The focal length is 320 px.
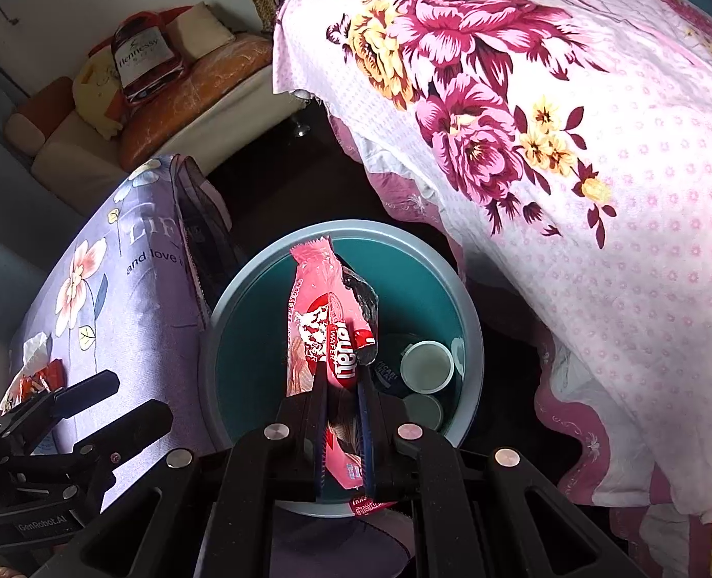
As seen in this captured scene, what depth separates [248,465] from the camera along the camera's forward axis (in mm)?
63

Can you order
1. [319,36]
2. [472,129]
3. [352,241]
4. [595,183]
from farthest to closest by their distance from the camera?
1. [319,36]
2. [352,241]
3. [472,129]
4. [595,183]

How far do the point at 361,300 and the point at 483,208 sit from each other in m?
0.19

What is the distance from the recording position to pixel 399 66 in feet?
0.79

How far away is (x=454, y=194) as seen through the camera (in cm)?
29.9

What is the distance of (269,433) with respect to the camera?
77 millimetres

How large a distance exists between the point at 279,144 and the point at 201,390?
1.15 m

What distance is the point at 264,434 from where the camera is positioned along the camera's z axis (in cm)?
7.6

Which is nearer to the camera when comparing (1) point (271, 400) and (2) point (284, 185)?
(1) point (271, 400)

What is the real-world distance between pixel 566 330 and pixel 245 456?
0.797 ft

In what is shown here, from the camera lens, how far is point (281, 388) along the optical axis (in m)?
0.35

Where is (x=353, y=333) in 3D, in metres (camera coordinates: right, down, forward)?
(-0.001, 0.015, 0.109)

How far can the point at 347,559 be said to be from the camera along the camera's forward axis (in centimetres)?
17.5

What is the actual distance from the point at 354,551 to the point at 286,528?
0.189 ft

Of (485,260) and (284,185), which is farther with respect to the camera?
(284,185)

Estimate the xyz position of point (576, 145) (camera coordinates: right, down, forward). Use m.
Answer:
(0.130, -0.084, 0.137)

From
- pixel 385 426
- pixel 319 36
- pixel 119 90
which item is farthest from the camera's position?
pixel 119 90

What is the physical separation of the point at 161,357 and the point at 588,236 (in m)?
0.32

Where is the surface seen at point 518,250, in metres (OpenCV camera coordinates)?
(0.138, -0.032, 0.241)

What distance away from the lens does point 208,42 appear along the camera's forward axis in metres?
0.87

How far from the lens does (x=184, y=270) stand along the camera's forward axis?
30.6 centimetres

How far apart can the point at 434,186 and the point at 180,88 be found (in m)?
1.00

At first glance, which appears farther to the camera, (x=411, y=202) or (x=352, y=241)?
(x=411, y=202)
